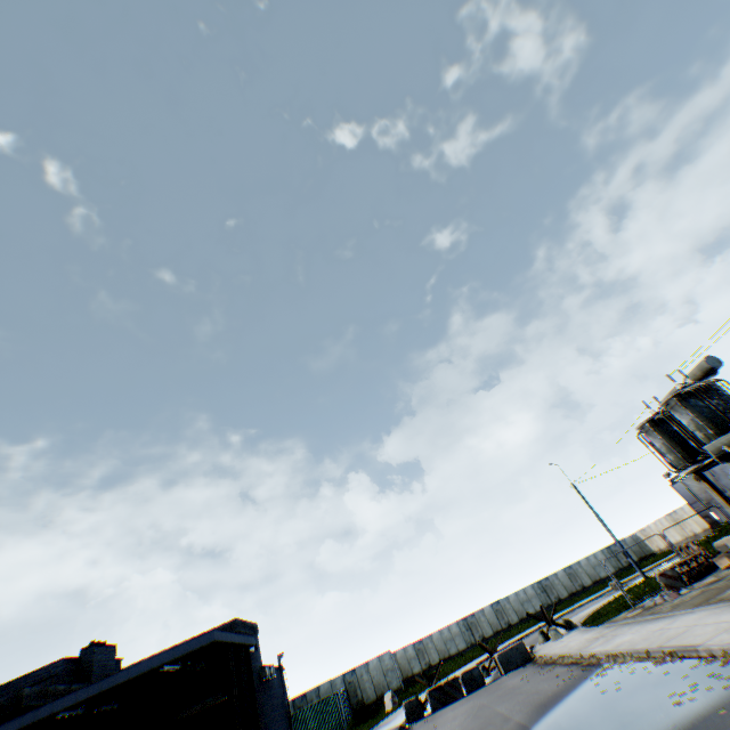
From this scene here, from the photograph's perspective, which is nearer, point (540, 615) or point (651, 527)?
point (540, 615)

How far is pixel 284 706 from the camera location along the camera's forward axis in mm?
22953

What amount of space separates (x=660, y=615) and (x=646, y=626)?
3.78 ft

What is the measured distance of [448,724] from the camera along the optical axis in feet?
45.4

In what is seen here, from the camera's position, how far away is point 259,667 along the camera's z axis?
69.5 feet

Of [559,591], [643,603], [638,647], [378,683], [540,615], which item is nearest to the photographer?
[638,647]

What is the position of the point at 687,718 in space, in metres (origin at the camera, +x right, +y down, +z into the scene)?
(5.29, 5.80, 5.99)

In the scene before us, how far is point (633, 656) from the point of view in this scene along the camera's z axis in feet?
34.2

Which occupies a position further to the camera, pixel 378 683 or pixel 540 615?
pixel 378 683

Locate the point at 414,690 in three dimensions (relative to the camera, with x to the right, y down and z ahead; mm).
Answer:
(4150, 27240, 30531)

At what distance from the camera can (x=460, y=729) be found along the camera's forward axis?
12359mm

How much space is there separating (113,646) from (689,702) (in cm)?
2803

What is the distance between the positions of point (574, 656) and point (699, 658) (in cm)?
792

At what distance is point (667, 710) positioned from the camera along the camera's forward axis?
6.58 metres

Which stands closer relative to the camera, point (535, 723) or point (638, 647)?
point (535, 723)

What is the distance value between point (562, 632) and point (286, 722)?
691 inches

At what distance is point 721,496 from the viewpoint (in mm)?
16938

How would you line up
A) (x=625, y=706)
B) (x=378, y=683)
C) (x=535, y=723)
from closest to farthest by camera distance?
1. (x=625, y=706)
2. (x=535, y=723)
3. (x=378, y=683)

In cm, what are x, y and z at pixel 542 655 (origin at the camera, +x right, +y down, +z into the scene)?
(849, 1389, 1747)

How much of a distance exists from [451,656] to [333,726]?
22.3m

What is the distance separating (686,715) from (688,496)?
4722 cm

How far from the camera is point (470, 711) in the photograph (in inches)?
563

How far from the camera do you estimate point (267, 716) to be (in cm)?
1992
